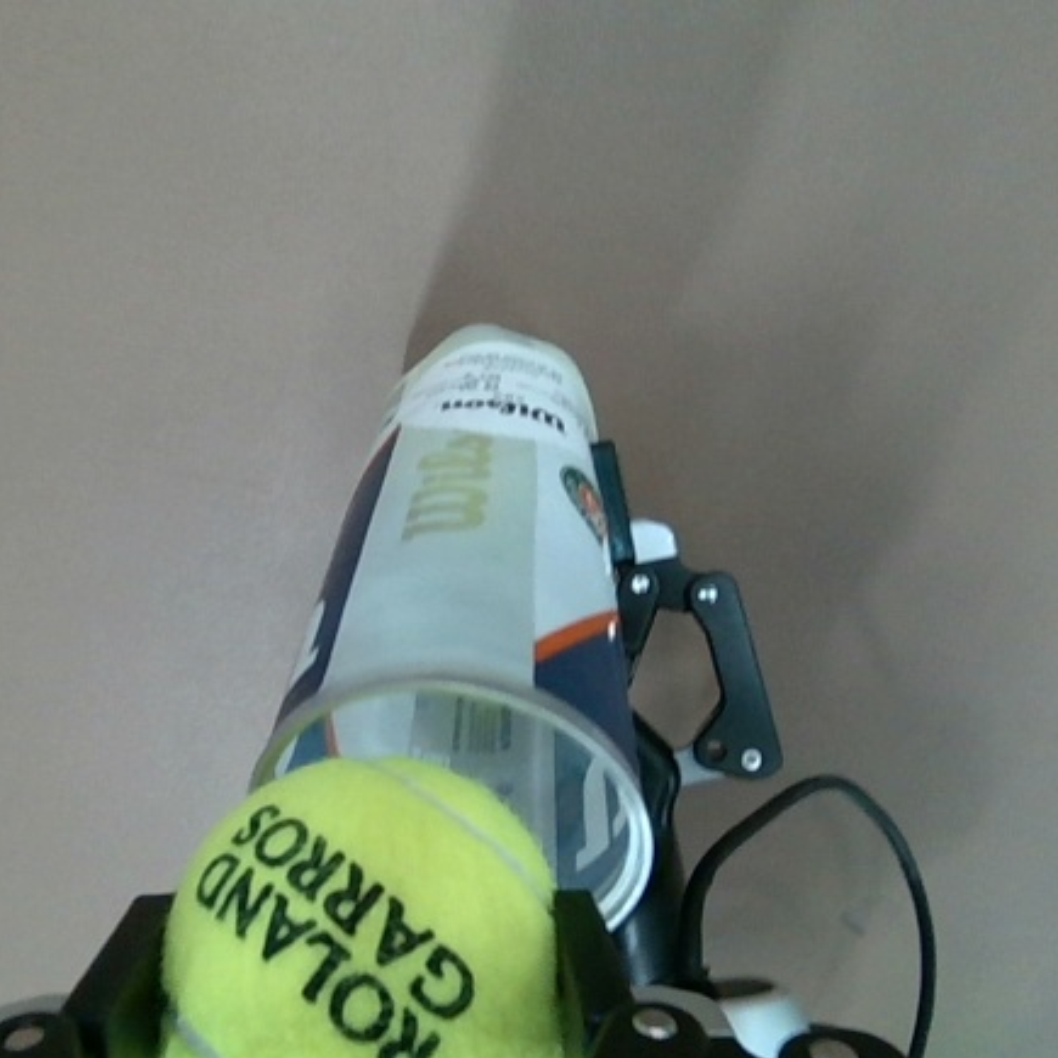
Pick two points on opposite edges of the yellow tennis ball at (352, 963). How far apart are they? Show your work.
True span ≈ 5.6 cm
Opposite edges: (164, 963), (555, 963)
Apparent span = 555 - 164 = 391 px
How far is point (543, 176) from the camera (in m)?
0.309
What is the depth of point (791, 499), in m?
0.360
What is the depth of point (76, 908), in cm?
49.4
